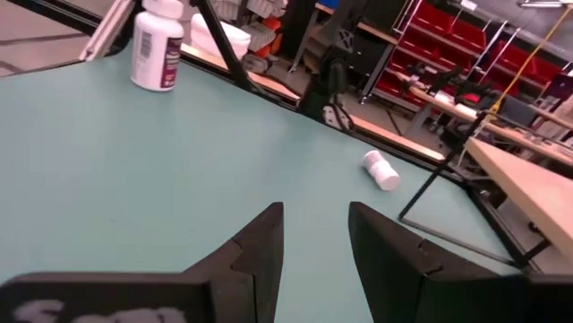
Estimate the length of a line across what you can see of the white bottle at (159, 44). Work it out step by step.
Physical size ≈ 6.1 cm
Endpoints: (135, 43), (180, 46)
Size in pixels = sqrt((180 - 135)^2 + (46 - 43)^2) = 45 px
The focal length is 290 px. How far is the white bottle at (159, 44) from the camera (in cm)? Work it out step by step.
Distance from the camera = focal length * physical size / size in pixels = 290 * 6.1 / 45 = 39.3 cm
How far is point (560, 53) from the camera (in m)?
3.815
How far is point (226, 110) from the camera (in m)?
0.478
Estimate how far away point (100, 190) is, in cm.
26.0
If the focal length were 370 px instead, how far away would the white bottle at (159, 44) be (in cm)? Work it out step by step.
Distance from the camera = focal length * physical size / size in pixels = 370 * 6.1 / 45 = 50.2 cm
